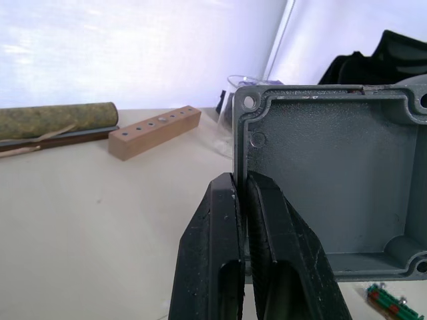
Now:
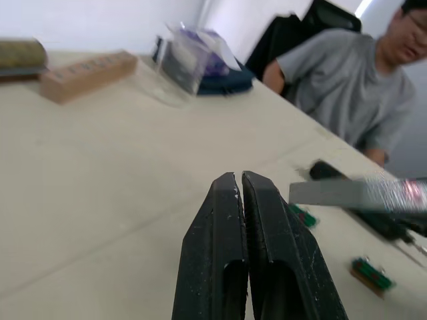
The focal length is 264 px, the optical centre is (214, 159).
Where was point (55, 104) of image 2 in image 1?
[118, 160]
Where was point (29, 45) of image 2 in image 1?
[103, 106]
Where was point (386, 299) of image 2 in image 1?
out of view
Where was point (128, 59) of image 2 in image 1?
[191, 113]
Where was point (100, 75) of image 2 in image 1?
[163, 130]
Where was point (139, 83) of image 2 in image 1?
[201, 135]
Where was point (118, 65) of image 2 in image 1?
[181, 119]
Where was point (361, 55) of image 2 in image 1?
out of view
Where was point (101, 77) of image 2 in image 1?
[164, 132]
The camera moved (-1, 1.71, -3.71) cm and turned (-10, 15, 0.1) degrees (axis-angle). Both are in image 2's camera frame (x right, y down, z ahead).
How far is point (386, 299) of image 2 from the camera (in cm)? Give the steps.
Same point in image 1: out of view, so can't triangulate
Estimated depth ≈ 30.0 cm
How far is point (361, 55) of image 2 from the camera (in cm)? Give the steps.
Same point in image 1: out of view, so can't triangulate
Estimated depth ≈ 87.9 cm
